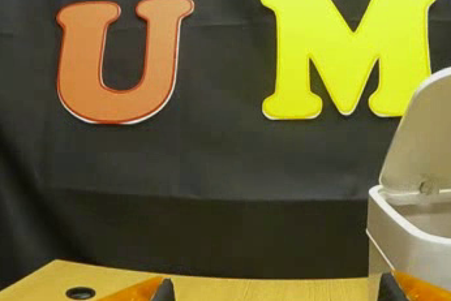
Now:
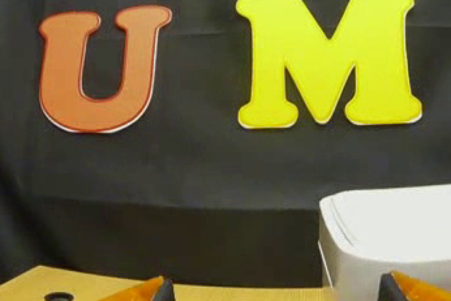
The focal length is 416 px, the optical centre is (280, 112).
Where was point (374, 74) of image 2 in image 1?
[397, 67]
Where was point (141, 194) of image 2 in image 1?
[163, 186]
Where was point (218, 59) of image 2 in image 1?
[241, 50]
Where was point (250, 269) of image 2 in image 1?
[274, 260]
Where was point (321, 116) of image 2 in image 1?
[345, 108]
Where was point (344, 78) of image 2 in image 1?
[368, 70]
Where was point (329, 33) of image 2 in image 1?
[353, 25]
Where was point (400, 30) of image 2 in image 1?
[423, 24]
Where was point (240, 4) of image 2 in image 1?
out of view
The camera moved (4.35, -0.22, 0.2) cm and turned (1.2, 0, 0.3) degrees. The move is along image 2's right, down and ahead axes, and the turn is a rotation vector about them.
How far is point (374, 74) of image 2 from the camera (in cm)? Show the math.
In image 1: (397, 67)
Lens distortion: too large to triangulate
Depth by eye ≈ 71.6 cm
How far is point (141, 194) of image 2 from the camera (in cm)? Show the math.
In image 1: (163, 186)
Lens distortion: too large to triangulate
Depth by eye ≈ 71.4 cm
